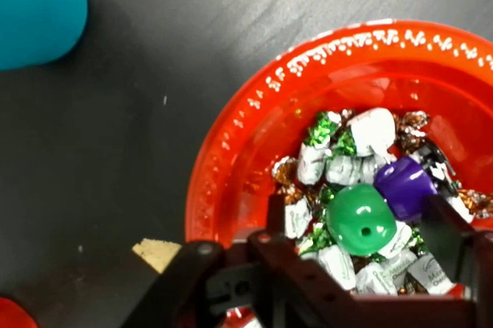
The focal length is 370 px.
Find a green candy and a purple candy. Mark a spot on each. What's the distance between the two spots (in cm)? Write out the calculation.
Green candy: at (359, 216), depth ≈ 17.1 cm
Purple candy: at (404, 184), depth ≈ 16.5 cm
Offset in the image plane ≈ 2.4 cm
Depth offset = 17.1 - 16.5 = 0.6 cm
Total distance = √(offset in the image plane² + depth offset²) = √(2.4² + 0.6²) = 2.5 cm
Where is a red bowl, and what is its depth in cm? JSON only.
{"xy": [404, 66], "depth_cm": 15.6}
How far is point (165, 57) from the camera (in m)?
0.194
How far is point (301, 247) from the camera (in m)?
0.190
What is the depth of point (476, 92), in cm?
16.1
